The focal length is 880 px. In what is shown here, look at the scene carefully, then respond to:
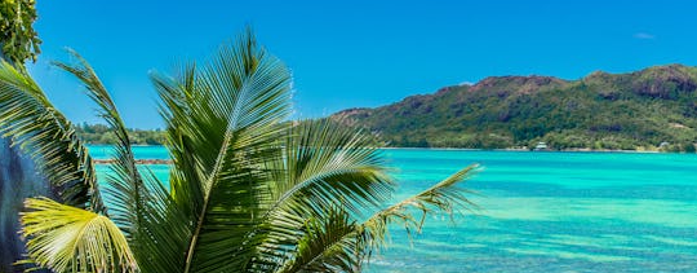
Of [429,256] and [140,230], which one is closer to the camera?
[140,230]

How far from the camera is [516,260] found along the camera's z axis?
28.5 m

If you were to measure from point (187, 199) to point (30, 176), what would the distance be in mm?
1965

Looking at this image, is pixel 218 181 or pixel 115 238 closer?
pixel 115 238

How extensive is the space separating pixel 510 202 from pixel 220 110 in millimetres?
48127

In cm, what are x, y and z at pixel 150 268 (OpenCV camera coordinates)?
(-141, 95, 639)

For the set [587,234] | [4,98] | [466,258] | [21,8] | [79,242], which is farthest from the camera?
[587,234]

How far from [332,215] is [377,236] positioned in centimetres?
47

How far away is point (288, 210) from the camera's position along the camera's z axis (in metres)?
6.93

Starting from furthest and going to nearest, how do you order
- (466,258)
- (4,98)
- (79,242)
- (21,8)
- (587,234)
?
1. (587,234)
2. (466,258)
3. (21,8)
4. (4,98)
5. (79,242)

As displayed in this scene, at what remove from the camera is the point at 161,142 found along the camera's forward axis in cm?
685

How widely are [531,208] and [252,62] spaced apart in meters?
44.0

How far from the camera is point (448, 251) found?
1215 inches

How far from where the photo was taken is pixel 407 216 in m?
6.82

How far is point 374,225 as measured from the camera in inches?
265

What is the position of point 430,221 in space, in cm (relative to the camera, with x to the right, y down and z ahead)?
(385, 398, 4078)

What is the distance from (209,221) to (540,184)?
68402 mm

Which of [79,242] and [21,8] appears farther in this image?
[21,8]

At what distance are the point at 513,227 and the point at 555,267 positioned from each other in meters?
12.1

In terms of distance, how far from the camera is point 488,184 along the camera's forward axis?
237 feet

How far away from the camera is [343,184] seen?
6.88 m

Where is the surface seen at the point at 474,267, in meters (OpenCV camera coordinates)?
(3.93, 4.07, 27.12)

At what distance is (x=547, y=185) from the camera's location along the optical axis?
233ft
